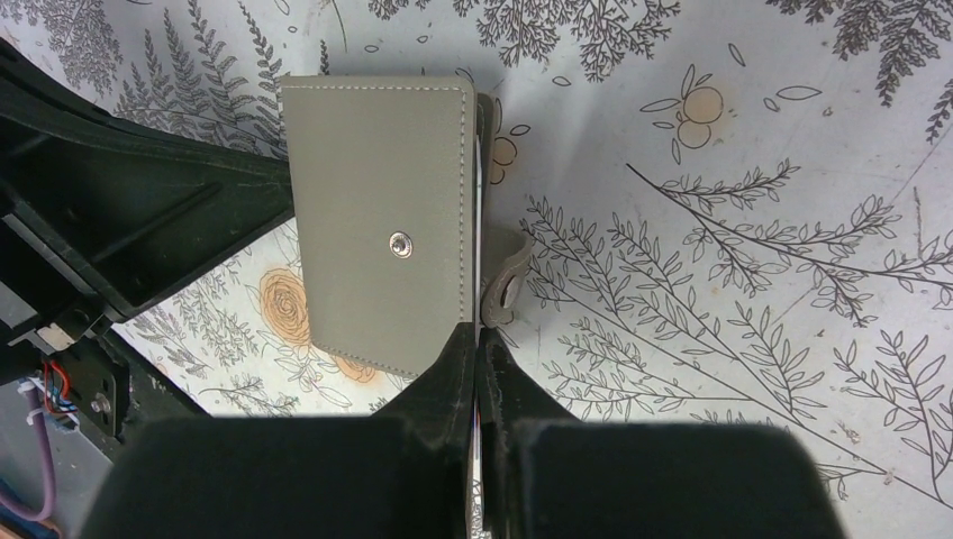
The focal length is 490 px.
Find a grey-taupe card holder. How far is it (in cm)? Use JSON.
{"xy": [382, 129], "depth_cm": 14.7}
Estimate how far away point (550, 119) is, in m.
0.151
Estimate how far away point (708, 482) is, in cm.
3.1
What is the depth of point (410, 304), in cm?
16.4
